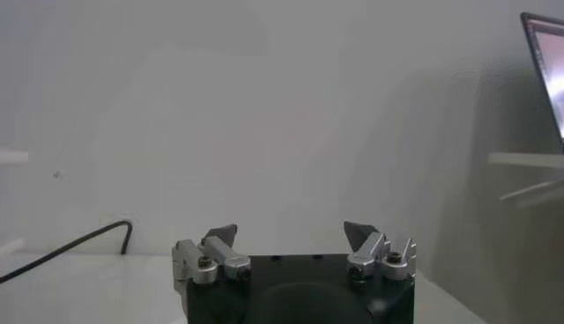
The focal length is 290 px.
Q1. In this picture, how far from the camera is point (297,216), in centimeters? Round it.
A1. Point (297,216) lies at roughly 53 centimeters from the camera.

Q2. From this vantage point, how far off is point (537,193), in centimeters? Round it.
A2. Point (537,193) has a depth from the camera of 42 centimeters.

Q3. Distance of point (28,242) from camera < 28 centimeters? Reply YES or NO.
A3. NO

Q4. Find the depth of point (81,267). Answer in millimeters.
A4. The z-distance from the camera to point (81,267) is 439 millimeters.

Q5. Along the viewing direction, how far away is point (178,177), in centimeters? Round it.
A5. Measured from the camera, point (178,177) is 50 centimeters away.

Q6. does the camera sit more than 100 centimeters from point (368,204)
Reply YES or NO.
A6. NO

